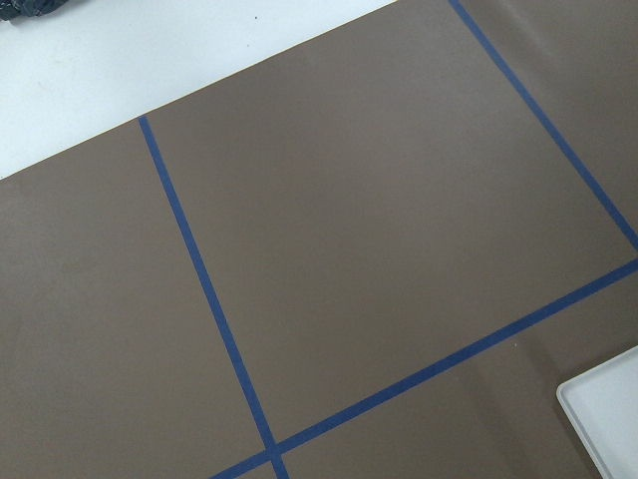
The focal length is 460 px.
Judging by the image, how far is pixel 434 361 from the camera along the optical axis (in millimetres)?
435

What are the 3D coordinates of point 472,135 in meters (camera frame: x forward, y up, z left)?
(0.507, 0.117, -0.167)

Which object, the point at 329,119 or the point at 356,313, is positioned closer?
the point at 356,313

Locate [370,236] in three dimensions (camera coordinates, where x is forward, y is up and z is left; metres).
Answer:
(0.480, 0.006, -0.053)

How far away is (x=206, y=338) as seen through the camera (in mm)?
461

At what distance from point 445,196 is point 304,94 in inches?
7.96

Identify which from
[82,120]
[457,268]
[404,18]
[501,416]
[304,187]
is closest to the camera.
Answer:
[501,416]

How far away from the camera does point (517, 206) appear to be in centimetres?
47.7

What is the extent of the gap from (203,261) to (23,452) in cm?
24.6

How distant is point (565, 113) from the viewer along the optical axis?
0.506 metres

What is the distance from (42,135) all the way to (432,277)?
1.925 ft

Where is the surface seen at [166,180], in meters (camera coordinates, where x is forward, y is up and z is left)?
(0.522, 0.070, 0.172)

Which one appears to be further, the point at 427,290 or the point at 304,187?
the point at 304,187

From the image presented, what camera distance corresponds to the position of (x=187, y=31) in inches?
28.11

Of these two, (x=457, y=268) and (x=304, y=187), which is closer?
(x=457, y=268)

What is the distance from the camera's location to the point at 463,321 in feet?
1.460

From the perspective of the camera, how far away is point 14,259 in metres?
0.506

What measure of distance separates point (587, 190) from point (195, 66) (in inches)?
21.62

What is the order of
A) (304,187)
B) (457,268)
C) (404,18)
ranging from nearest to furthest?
(457,268) < (304,187) < (404,18)

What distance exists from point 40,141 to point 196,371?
448 millimetres

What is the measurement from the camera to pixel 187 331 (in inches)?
18.28

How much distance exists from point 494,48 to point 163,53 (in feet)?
1.556

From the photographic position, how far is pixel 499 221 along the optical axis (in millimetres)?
474
